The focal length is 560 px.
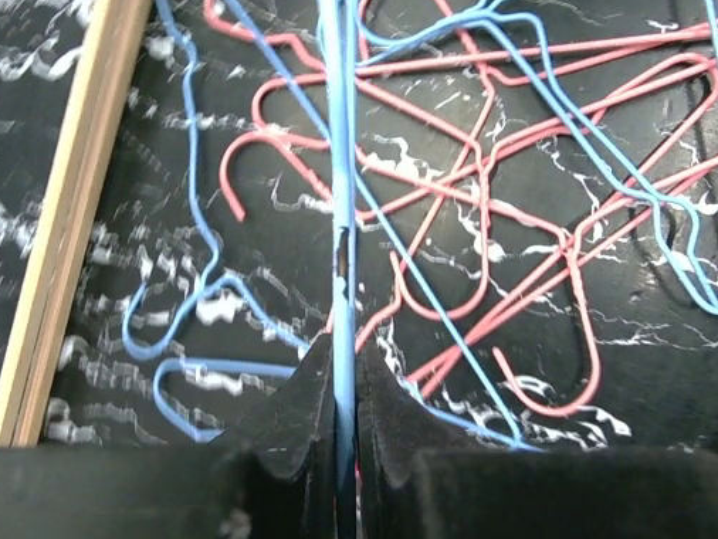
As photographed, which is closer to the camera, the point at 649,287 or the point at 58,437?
the point at 649,287

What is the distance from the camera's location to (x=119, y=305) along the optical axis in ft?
1.370

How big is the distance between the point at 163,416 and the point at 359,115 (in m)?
0.260

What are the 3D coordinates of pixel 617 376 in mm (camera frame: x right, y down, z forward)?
(157, 65, 335)

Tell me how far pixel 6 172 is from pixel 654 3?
18.62 inches

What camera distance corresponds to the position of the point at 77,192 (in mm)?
388

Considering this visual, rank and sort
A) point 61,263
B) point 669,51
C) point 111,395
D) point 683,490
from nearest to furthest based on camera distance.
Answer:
point 683,490 → point 669,51 → point 61,263 → point 111,395

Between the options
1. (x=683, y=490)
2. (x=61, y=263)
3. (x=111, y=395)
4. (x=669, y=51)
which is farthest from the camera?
(x=111, y=395)

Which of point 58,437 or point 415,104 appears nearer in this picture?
point 415,104

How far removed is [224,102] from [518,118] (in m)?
0.199

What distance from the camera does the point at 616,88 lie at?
1.079ft

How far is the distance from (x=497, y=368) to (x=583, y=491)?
1.092 ft

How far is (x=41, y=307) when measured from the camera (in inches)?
15.48

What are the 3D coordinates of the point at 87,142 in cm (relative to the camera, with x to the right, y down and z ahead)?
(-18.7, -8.7, 38.2)

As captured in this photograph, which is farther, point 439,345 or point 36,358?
point 36,358

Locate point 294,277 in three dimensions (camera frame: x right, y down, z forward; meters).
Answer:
(-0.044, 0.005, 0.383)

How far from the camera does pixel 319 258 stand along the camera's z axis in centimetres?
37.8

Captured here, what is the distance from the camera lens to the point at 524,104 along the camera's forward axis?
343 millimetres

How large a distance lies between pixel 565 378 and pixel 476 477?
33.7 cm

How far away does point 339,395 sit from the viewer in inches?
4.31

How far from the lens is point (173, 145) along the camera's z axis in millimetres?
401

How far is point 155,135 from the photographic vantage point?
405 mm

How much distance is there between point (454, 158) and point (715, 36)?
155 millimetres
